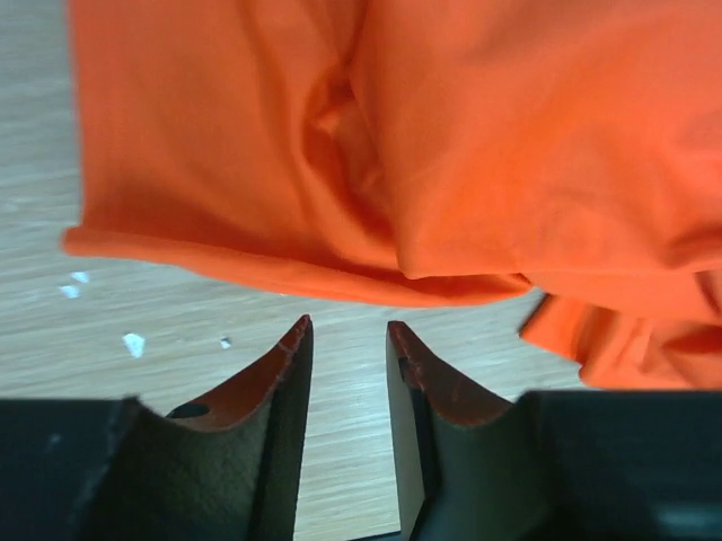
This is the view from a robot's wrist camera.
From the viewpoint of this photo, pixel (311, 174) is 7.5 in away.
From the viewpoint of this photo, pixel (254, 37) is 6.7 in away.
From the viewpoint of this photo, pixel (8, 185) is 7.4 in away.
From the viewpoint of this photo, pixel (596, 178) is 7.0 in away.
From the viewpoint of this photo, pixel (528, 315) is 10.2 in away.
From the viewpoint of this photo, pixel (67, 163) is 7.3 in away.
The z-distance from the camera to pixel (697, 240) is 7.8 in.
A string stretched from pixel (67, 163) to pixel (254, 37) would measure 3.8 in.
